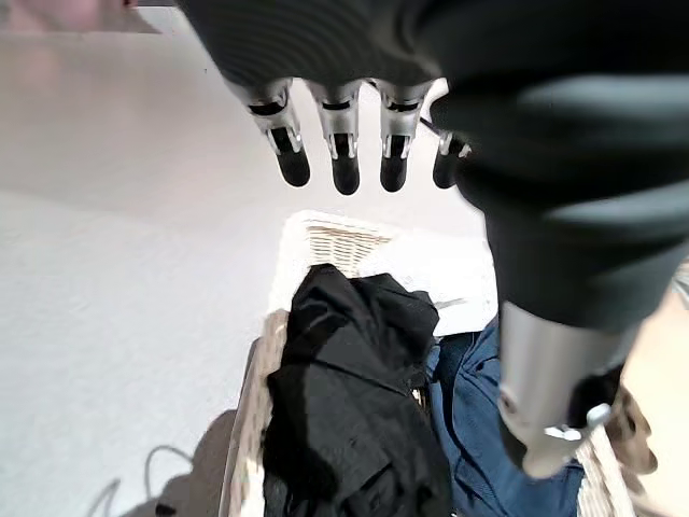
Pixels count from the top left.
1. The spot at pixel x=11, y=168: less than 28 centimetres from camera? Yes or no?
no
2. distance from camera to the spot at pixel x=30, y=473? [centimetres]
about 26 centimetres
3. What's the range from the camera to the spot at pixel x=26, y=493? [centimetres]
about 26 centimetres
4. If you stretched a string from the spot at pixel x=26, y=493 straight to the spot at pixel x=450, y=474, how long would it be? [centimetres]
about 34 centimetres
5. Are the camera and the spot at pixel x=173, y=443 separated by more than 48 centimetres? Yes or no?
no
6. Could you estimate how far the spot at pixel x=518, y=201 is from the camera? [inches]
about 2 inches
